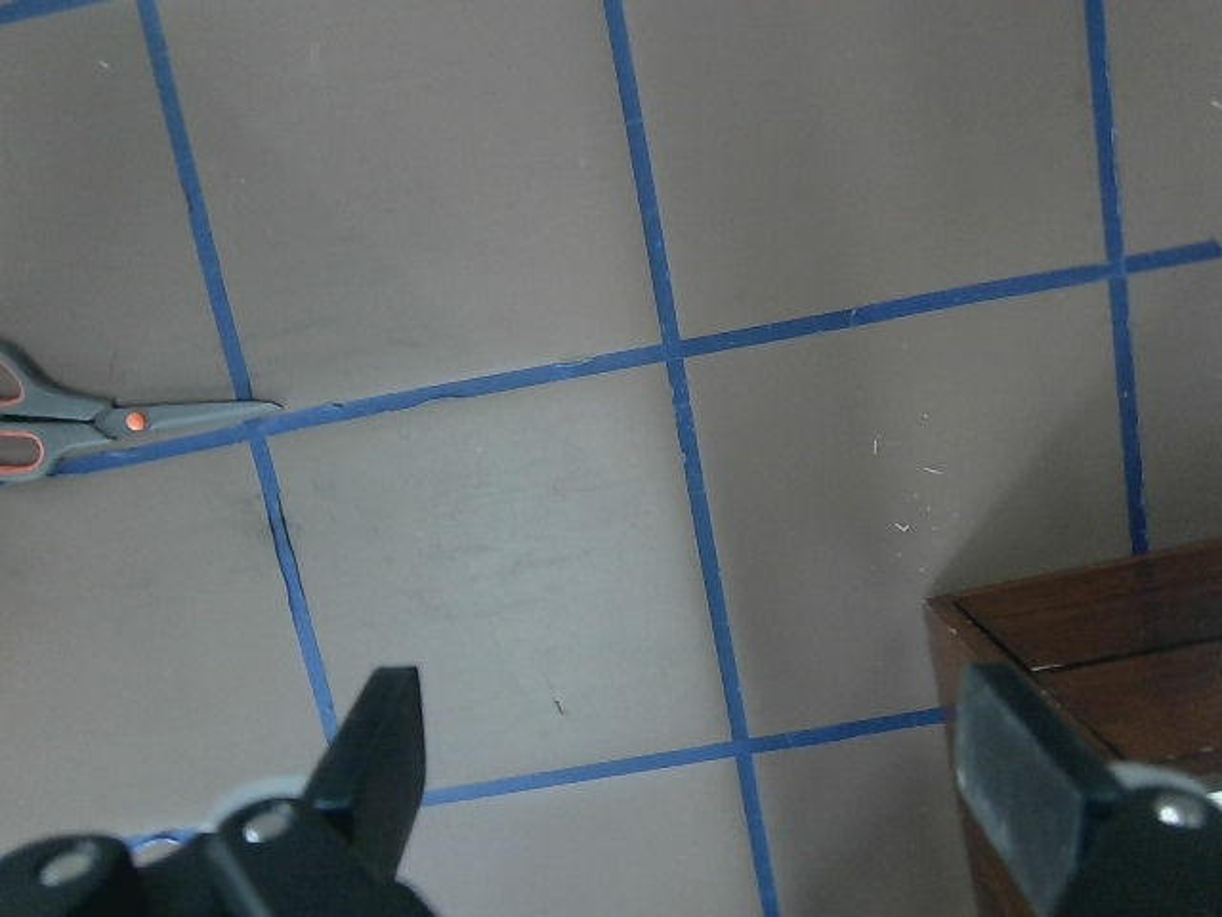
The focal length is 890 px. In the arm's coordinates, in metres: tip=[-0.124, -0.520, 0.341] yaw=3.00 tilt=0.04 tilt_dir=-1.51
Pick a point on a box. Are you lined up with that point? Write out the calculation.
Box: pixel (1108, 648)
Going straight down, the gripper lands at: (667, 422)
Gap right in the picture ≈ 0.195 m
Gap up in the picture ≈ -0.089 m
Picture right, in the arm's axes = (cos(yaw), sin(yaw)) = (cos(3.00), sin(3.00)) = (-0.990, 0.141)
Picture up, in the arm's axes = (-sin(yaw), cos(yaw)) = (-0.141, -0.990)
Move = gap right * picture right + gap up * picture up = 0.195 * (-0.990, 0.141) + (-0.089) * (-0.141, -0.990) = (-0.181, 0.116) m
Target = tip + move = (-0.124, -0.520) + (-0.181, 0.116) = (-0.305, -0.404) m
Length of the move = sqrt((-0.181)^2 + 0.116^2) = 0.215 m
Lined up (within 0.02 m)? 0.215 >= 0.02, so no
